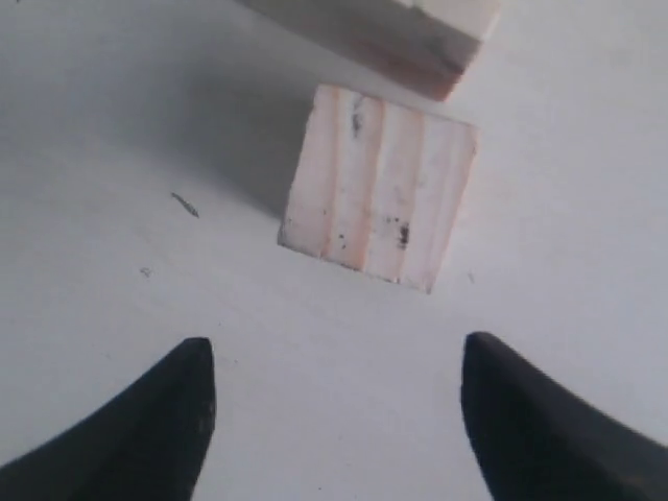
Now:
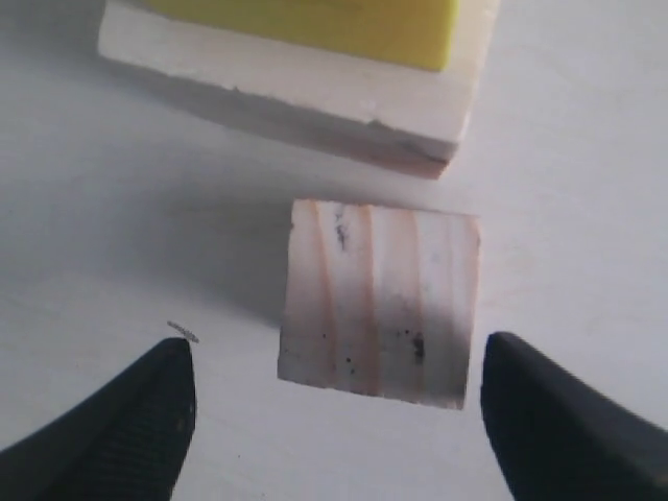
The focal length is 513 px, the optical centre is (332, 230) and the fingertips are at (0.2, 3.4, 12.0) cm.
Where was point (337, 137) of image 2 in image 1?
[369, 30]
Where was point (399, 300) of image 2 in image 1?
[395, 191]
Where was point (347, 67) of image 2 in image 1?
out of view
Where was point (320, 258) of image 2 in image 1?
[334, 141]
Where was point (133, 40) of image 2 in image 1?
out of view
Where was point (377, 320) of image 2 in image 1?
[373, 206]
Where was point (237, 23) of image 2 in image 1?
out of view
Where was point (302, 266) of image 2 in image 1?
[316, 146]
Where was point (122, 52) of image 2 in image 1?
out of view
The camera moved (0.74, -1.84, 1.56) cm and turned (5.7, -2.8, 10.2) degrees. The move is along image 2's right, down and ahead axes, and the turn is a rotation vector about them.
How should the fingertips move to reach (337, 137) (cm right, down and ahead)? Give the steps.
In image 1: (369, 30)
Lens distortion: small
Without the rotation = (369, 30) rotated by (-5.7, 2.8, -10.2) degrees = (362, 81)
Parallax in y = 81 - 137 = -56 px
Pixels from centre = 81 - 230 = -149 px
Depth = (focal length × move down - pixels from centre × move ahead) / parallax = (513 × (-1.84) - (-149) × 1.56) / (-56) = (-943.92 - (-232.44)) / (-56) = -711.48 / (-56) = 12.7 cm
Right of the camera = (x - centre x) × depth / focal length = (337 - 332) × 12.7 / 513 = 0.1 cm
Down from the camera = (y - centre y) × depth / focal length = (137 - 230) × 12.7 / 513 = -2.3 cm
From the fingertips = (right, down, depth) - fingertips = (0.1, -2.3, 12.7) - (0.2, 3.4, 12.0) = (-0.1, -5.7, 0.7) cm
Between the fingers? no
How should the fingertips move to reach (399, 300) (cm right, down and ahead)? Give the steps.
In image 1: (395, 191)
Lens distortion: small
Without the rotation = (395, 191) rotated by (-5.7, 2.8, -10.2) degrees = (417, 229)
Parallax in y = 229 - 300 = -71 px
Pixels from centre = 229 - 230 = -1 px
Depth = (focal length × move down - pixels from centre × move ahead) / parallax = (513 × (-1.84) - (-1) × 1.56) / (-71) = (-943.92 - (-1.56)) / (-71) = -942.36 / (-71) = 13.3 cm
Right of the camera = (x - centre x) × depth / focal length = (399 - 332) × 13.3 / 513 = 1.7 cm
Down from the camera = (y - centre y) × depth / focal length = (300 - 230) × 13.3 / 513 = 1.8 cm
From the fingertips = (right, down, depth) - fingertips = (1.7, 1.8, 13.3) - (0.2, 3.4, 12.0) = (1.5, -1.6, 1.3) cm
Between the fingers? no
